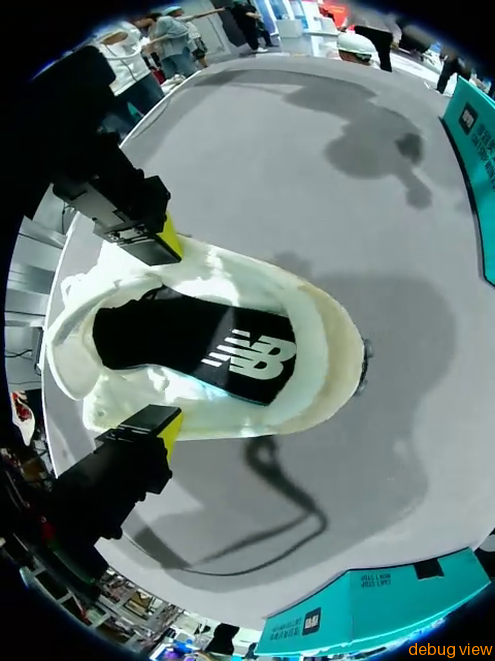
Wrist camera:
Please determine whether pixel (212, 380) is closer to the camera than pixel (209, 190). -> Yep.
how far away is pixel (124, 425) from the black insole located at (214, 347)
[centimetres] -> Around 7.9 cm, point to point.
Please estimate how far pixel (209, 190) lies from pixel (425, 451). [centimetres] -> About 35.3 cm, straight-line.
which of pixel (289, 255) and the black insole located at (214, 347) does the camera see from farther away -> That's pixel (289, 255).
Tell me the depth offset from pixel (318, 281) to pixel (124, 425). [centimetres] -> About -9.9 cm.
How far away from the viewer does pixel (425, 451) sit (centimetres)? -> Roughly 14.3 cm from the viewpoint.
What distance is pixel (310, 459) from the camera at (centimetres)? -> About 16.8 cm from the camera.
